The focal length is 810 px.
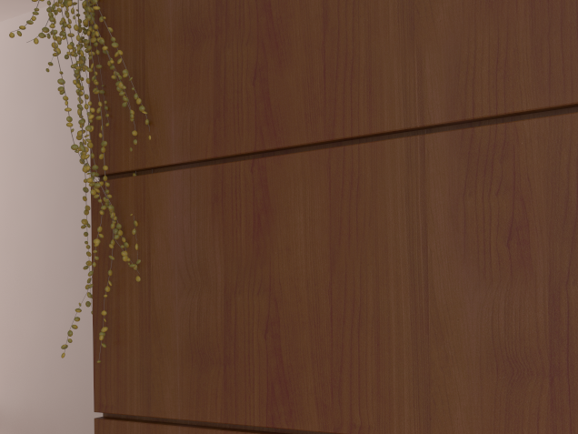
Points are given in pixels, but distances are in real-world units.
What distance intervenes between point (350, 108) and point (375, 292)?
9.9 inches

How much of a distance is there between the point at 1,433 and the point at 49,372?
0.53 metres

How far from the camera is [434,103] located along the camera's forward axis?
1018 mm

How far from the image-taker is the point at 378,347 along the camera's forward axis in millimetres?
1052

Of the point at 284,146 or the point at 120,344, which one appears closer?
the point at 284,146

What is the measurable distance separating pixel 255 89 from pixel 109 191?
34 centimetres

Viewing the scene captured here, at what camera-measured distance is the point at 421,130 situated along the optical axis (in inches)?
41.4

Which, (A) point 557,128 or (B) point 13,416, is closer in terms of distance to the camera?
(A) point 557,128

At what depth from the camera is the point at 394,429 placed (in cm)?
103

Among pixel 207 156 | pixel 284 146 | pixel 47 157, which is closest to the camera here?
pixel 284 146

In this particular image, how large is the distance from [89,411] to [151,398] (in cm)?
287

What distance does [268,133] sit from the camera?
3.88ft

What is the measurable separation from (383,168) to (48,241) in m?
3.46

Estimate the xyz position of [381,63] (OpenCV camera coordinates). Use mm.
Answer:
(123, -205, 1070)

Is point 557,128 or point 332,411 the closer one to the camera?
point 557,128

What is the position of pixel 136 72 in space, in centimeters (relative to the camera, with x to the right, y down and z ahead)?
(-25, -24, 135)

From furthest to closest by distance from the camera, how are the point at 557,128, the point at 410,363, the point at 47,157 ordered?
the point at 47,157 > the point at 410,363 > the point at 557,128

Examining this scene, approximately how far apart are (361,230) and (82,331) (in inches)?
127

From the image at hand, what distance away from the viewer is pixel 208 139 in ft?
4.11

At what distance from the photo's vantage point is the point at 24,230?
4.37 metres

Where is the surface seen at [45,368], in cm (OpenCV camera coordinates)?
(-124, 78, 421)

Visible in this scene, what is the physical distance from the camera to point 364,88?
1084 mm

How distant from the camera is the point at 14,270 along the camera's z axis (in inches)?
173
